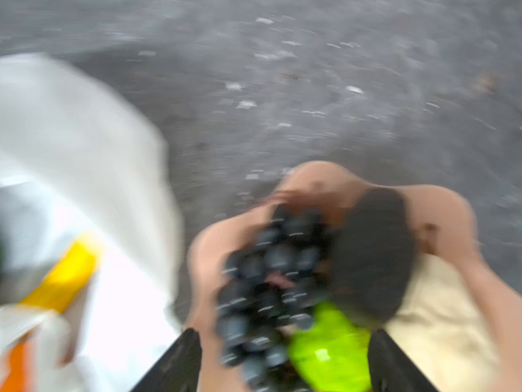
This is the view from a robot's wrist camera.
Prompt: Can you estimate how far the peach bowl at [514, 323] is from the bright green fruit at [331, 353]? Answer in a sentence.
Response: The segment joining the bright green fruit at [331, 353] and the peach bowl at [514, 323] has a length of 12.2 centimeters.

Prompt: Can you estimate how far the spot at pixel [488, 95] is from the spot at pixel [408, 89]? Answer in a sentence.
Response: The segment joining the spot at pixel [408, 89] and the spot at pixel [488, 95] has a length of 7.3 centimeters.

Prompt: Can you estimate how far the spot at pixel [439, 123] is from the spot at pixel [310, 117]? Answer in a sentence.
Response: The segment joining the spot at pixel [310, 117] and the spot at pixel [439, 123] has a length of 12.5 centimeters.

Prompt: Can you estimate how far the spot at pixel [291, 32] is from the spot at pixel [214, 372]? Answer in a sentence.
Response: The segment joining the spot at pixel [214, 372] and the spot at pixel [291, 32] has a length of 31.0 centimeters.

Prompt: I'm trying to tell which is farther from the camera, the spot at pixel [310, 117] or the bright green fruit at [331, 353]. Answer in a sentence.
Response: From the camera's viewpoint, the farther of the spot at pixel [310, 117] and the bright green fruit at [331, 353] is the spot at pixel [310, 117].

